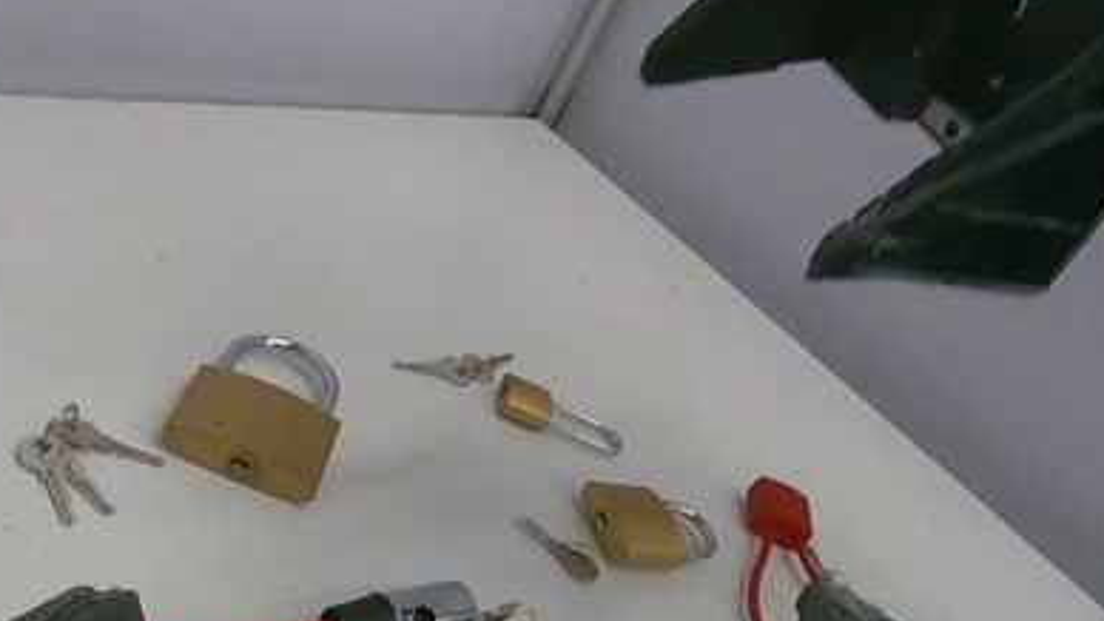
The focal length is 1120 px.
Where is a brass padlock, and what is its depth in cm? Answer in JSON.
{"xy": [240, 425], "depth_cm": 45.9}
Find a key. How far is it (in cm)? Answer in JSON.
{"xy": [567, 554], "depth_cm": 51.6}
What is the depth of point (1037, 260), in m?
0.320
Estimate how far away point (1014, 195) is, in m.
0.300
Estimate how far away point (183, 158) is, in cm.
63.5
